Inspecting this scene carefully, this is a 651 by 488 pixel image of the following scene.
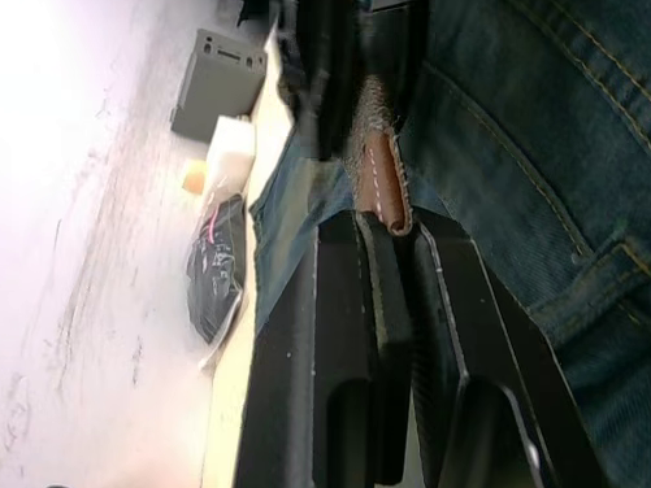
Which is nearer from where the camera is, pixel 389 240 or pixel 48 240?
pixel 389 240

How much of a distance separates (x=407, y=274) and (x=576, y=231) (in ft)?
0.299

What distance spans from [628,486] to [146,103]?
85.5 cm

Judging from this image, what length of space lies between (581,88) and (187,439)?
0.598 meters

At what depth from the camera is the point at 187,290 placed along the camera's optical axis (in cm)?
71.1

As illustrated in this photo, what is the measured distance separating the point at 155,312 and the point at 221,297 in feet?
0.394

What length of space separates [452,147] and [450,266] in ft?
0.491

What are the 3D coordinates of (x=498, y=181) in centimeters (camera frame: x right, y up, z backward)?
(6.3, 2.3, -18.3)

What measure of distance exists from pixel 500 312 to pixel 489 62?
0.151 metres

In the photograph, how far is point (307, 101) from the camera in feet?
0.495

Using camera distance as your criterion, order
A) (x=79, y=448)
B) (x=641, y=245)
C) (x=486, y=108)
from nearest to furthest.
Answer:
(x=641, y=245), (x=486, y=108), (x=79, y=448)

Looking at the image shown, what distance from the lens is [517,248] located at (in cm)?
17.0

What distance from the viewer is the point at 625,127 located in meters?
0.131

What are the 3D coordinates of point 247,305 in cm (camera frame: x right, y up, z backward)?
(-8.8, -7.0, -59.4)

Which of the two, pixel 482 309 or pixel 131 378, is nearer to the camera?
pixel 482 309

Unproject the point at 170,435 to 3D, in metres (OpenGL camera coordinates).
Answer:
(-0.181, -0.224, -0.617)

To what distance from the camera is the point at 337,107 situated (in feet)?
0.498

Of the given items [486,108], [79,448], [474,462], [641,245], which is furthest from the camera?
[79,448]

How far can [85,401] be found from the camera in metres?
0.605

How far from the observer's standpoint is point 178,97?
84.6 centimetres

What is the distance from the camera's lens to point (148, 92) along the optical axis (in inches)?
33.50

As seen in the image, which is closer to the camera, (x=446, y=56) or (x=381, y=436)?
(x=381, y=436)

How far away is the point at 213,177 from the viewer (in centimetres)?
76.8
